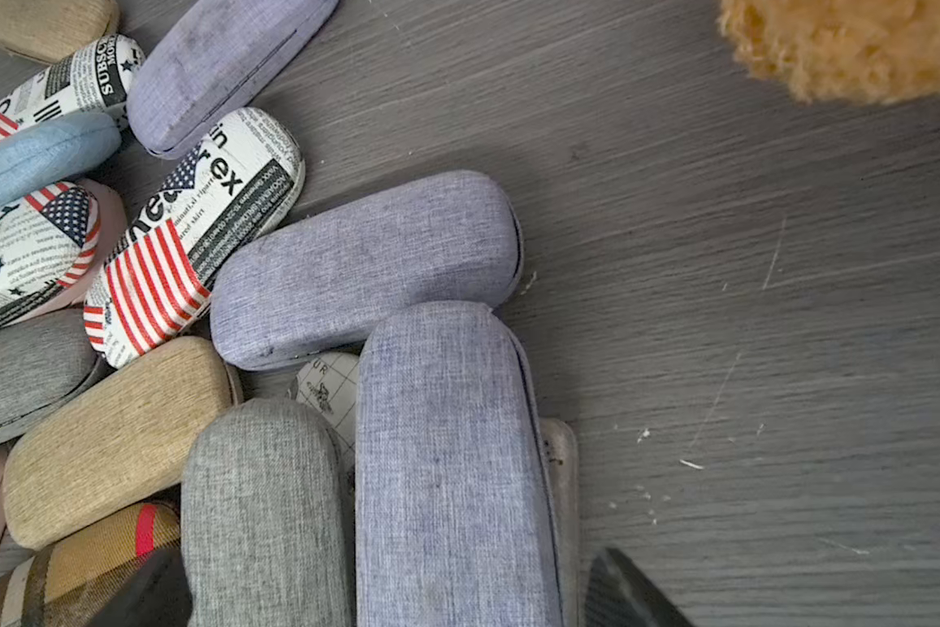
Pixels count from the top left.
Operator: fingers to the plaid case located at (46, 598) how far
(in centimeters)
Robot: Roughly 26.4 centimeters.
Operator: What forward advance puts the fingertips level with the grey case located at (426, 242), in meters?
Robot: Roughly 0.145 meters.
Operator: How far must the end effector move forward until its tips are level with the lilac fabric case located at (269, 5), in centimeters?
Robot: Roughly 26.9 centimeters.
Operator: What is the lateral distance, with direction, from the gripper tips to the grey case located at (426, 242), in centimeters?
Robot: 1.1 centimeters right.
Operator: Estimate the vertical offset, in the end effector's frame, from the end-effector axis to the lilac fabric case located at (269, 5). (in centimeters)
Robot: 7.1 centimeters up.
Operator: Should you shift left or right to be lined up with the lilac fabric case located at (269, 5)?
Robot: Left.
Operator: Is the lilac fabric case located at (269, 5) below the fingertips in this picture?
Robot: No.
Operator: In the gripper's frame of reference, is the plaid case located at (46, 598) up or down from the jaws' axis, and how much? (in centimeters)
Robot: 16.9 centimeters down.
